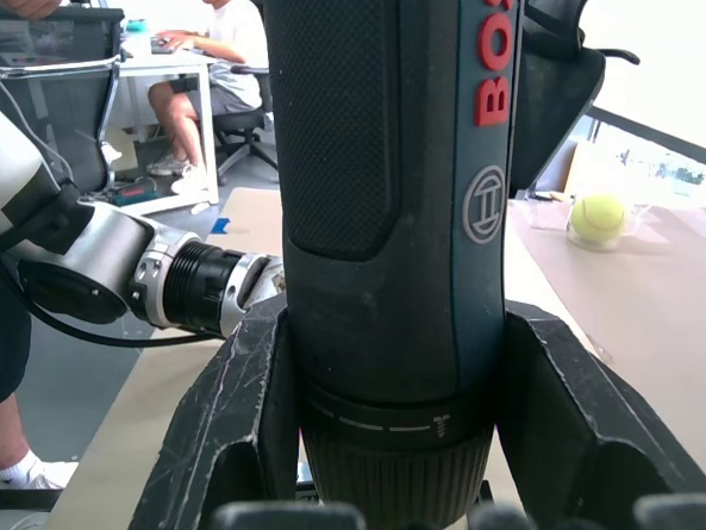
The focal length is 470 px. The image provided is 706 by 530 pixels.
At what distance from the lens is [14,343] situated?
2.575 feet

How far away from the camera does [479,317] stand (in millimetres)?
72

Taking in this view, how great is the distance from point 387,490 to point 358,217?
5.0 centimetres

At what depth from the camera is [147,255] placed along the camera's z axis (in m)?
0.318

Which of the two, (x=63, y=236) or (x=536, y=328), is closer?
(x=536, y=328)

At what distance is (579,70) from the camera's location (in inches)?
41.30

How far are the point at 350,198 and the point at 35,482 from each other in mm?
1187

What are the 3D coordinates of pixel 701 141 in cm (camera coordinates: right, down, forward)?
(70.6, -25.0, 90.8)

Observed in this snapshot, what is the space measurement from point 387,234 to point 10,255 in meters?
0.318

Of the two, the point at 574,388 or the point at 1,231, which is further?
the point at 1,231

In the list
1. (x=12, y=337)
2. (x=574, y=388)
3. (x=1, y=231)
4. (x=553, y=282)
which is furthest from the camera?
(x=12, y=337)

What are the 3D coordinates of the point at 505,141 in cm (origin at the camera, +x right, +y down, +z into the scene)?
(2.2, -1.8, 6.5)

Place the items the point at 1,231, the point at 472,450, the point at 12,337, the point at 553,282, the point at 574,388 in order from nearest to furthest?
the point at 574,388, the point at 472,450, the point at 1,231, the point at 553,282, the point at 12,337

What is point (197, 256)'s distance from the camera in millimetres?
316

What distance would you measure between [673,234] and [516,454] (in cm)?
69.9

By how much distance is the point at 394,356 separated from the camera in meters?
0.070

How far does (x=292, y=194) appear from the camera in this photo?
0.069m

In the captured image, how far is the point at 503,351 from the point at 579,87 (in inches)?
46.49

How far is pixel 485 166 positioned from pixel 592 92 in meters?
1.176

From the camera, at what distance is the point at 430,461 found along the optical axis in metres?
0.079

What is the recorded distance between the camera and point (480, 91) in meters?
0.060

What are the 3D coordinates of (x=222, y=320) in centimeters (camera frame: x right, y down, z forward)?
(-8.4, 3.6, 30.5)
